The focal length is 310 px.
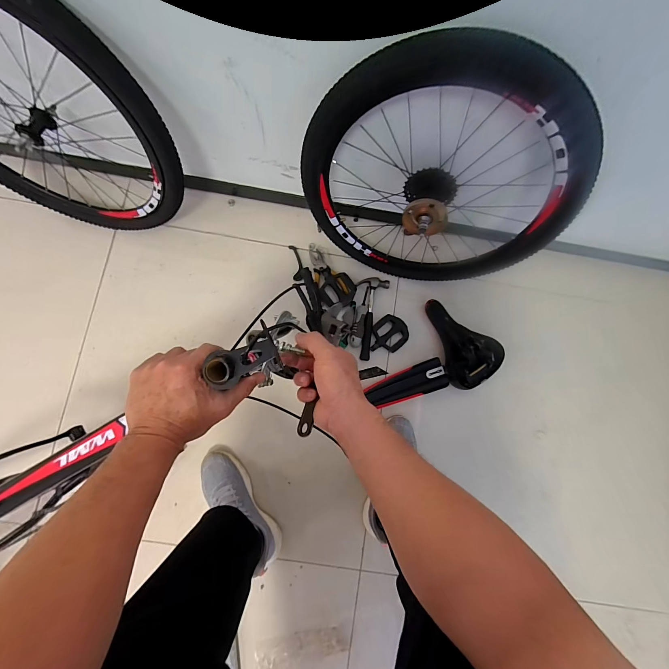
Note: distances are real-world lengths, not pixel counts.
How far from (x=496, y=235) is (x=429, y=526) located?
602mm

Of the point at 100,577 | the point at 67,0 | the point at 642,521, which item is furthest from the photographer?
the point at 642,521

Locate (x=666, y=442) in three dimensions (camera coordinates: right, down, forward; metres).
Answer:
(0.844, 0.275, 0.776)

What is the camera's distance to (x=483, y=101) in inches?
16.76

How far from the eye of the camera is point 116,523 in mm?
242

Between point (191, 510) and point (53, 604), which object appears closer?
point (53, 604)

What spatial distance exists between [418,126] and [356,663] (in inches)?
45.36

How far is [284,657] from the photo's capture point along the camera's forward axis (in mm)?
724

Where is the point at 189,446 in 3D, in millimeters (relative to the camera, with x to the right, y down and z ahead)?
(-378, 292, 795)

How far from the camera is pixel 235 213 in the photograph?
845mm

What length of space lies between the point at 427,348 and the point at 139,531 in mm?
725

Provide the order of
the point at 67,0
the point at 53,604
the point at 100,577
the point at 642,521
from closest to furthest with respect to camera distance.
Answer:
the point at 53,604 < the point at 100,577 < the point at 67,0 < the point at 642,521

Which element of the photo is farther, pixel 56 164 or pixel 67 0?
pixel 56 164

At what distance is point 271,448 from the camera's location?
799 mm

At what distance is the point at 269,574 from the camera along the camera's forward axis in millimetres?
753

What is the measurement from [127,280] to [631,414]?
54.85 inches

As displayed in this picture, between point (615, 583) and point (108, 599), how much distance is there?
3.726ft

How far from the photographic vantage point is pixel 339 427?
13.58 inches

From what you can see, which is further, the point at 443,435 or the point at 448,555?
the point at 443,435

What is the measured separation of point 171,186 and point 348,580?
1.014 metres

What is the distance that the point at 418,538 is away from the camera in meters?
0.264

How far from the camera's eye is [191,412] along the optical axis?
337 millimetres

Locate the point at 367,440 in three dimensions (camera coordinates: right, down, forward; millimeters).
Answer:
(35, 112, 321)
